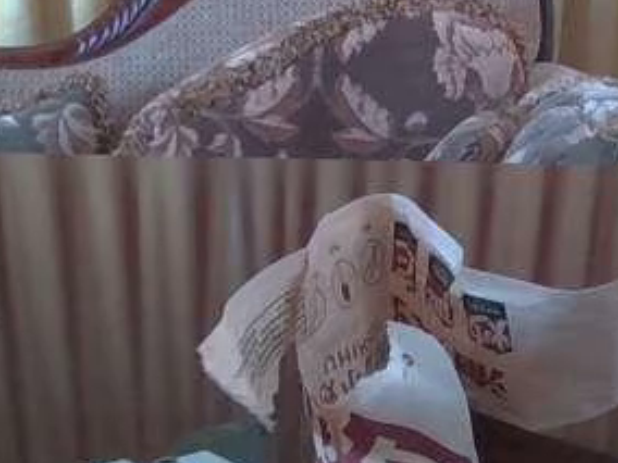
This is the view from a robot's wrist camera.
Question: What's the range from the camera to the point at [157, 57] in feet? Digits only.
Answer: 5.5

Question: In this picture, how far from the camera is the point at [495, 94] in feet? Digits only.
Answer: 4.7

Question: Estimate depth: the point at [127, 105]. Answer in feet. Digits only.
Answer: 5.3

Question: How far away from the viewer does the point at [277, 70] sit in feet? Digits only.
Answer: 4.8

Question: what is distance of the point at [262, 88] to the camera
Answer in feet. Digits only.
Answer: 4.8

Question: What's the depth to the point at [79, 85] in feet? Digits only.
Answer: 5.1

